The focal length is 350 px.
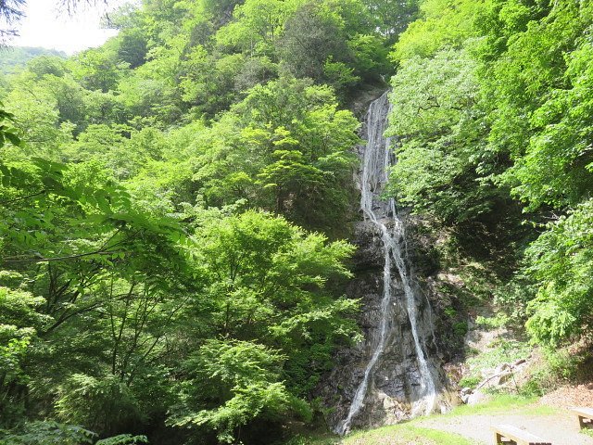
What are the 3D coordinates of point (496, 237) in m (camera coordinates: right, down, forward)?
(8.58, 0.66, 15.17)

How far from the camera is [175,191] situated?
14.4 meters

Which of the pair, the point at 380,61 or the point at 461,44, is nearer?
the point at 461,44

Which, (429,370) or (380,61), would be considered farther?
(380,61)

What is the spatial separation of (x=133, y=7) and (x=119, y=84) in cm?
1482

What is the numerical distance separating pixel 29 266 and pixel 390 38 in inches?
1362

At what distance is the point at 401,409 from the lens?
401 inches

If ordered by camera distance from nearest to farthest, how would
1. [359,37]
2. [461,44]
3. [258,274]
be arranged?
[258,274] < [461,44] < [359,37]

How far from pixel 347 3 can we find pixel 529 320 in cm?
2846

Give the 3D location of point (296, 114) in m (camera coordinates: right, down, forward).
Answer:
(0.02, -4.76, 15.55)

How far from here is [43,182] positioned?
1743 mm

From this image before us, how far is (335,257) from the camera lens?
1067 cm

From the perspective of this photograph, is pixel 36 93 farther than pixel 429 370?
Yes

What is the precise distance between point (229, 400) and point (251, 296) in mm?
2399

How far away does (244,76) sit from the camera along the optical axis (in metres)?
22.7

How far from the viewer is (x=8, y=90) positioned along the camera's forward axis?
24250 mm

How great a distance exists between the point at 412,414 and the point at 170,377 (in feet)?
22.3

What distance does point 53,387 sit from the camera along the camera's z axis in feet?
22.8

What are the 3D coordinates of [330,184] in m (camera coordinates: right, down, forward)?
(1.44, -1.60, 15.05)

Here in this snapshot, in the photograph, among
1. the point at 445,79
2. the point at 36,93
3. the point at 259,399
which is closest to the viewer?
the point at 259,399

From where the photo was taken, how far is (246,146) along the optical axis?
14852 mm

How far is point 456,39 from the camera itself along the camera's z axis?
59.8ft

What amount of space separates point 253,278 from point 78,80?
32.5 m
